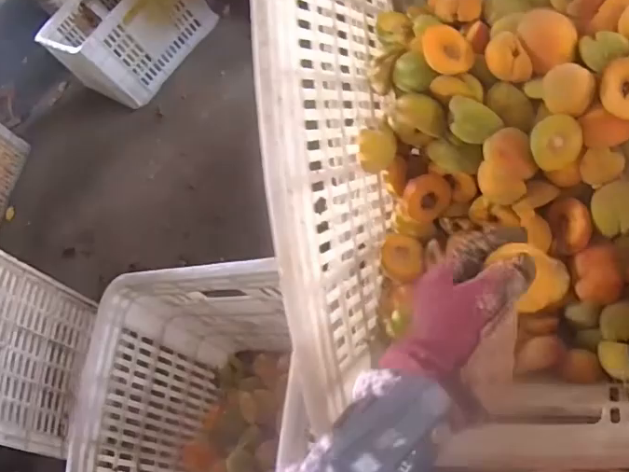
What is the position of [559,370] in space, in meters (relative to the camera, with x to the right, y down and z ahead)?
(0.209, 0.115, 0.451)

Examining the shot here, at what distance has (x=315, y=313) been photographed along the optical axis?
1.431ft

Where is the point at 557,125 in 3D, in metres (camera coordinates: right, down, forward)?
(0.190, -0.096, 0.434)

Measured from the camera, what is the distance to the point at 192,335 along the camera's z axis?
85.6 cm

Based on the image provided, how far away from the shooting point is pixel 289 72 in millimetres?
410

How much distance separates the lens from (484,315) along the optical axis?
34.5 centimetres

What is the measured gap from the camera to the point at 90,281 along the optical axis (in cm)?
127.8

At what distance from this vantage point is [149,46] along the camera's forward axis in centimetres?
141.1

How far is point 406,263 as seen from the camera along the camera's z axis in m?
0.550

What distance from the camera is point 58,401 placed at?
36.57 inches

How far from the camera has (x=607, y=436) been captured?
1.662 feet
